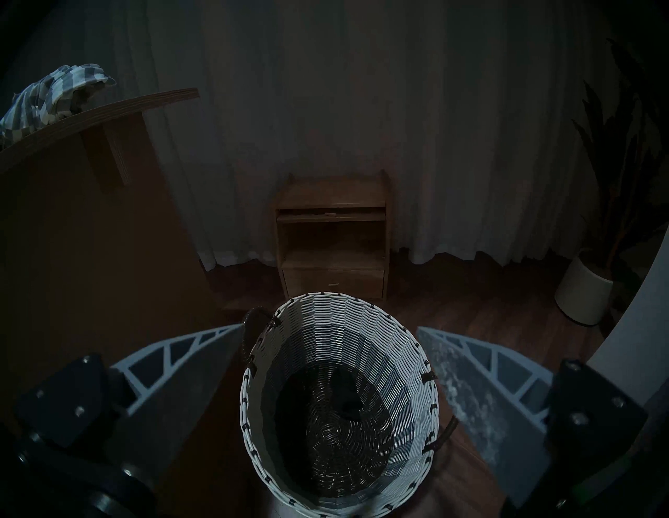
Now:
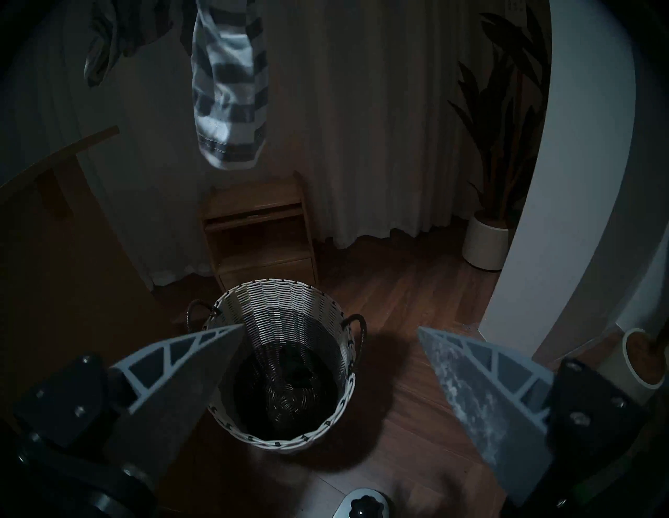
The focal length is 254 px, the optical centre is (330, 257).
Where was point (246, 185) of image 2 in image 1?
[327, 178]
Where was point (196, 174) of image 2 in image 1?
[278, 158]
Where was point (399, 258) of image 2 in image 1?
[482, 288]
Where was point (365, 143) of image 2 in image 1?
[469, 149]
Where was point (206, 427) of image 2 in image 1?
[238, 431]
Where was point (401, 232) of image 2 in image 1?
[488, 257]
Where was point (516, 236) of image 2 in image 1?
[635, 301]
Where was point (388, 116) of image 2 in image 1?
[501, 124]
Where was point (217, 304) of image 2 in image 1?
[277, 313]
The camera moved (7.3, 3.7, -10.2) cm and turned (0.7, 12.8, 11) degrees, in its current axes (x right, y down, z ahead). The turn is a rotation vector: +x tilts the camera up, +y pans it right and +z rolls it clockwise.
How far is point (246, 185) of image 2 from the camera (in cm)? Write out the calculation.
In image 1: (327, 178)
Lens distortion: small
With the camera's turn undone = (327, 178) rotated by (-0.7, -12.8, -11) degrees = (254, 186)
Shift in x = 254 - 246 = 8 px, too small to triangulate
Estimated depth ≈ 112.7 cm
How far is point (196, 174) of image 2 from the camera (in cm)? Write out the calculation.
In image 1: (278, 158)
Lens distortion: too large to triangulate
Estimated depth ≈ 101.4 cm
